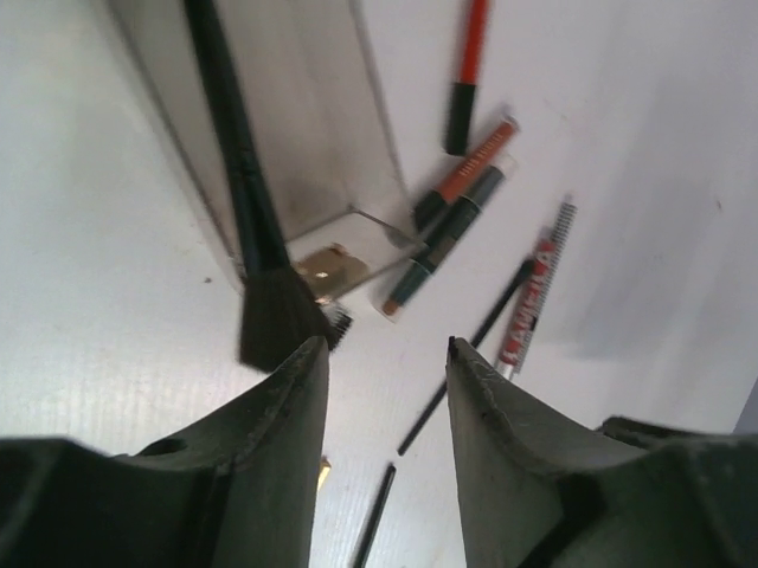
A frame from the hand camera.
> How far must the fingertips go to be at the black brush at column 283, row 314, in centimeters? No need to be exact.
5cm.
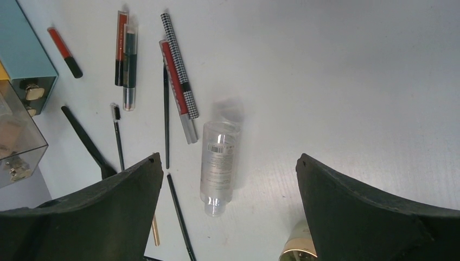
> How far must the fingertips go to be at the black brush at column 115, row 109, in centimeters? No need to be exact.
30cm.
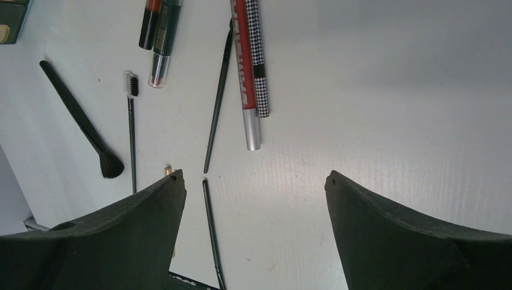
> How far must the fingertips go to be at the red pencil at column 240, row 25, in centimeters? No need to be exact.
13cm.
